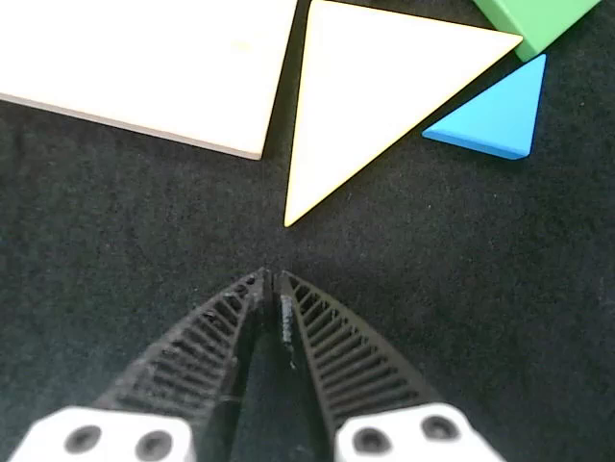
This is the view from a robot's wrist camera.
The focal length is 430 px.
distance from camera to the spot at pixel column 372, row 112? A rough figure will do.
About 14 cm.
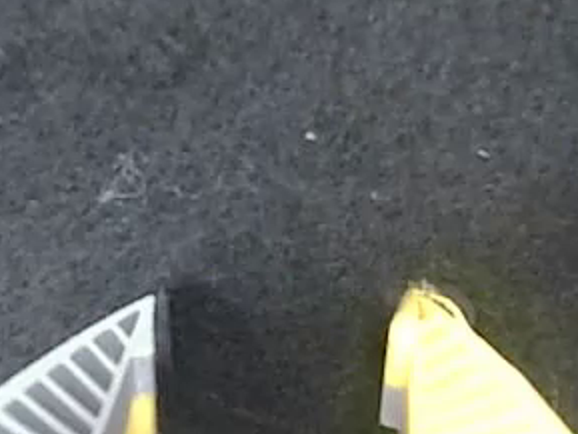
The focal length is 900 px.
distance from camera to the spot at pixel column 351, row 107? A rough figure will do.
About 15 cm.
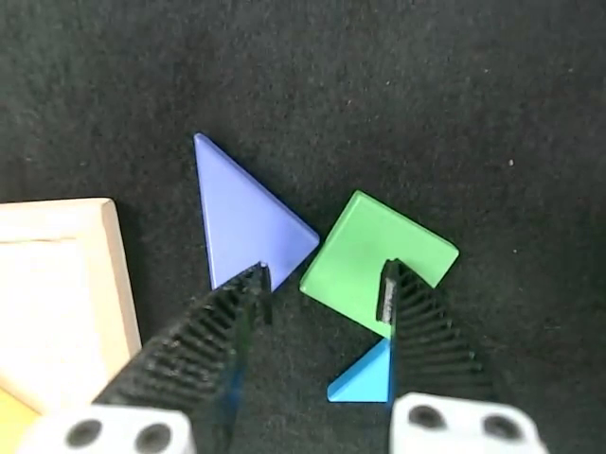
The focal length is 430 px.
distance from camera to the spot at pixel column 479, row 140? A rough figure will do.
About 13 cm.
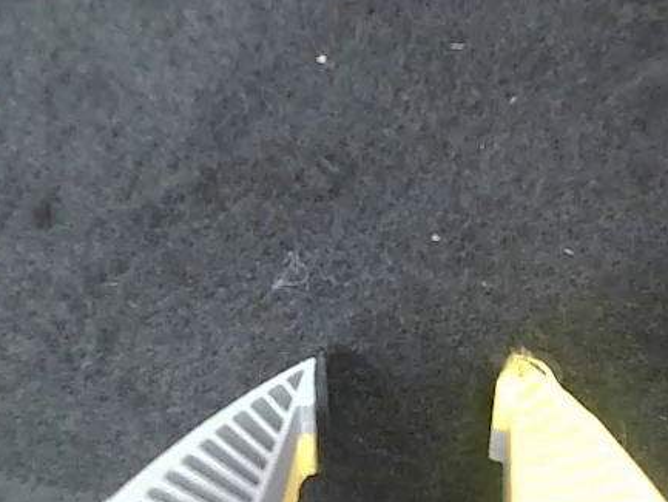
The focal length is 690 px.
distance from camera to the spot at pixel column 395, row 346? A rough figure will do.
About 15 cm.
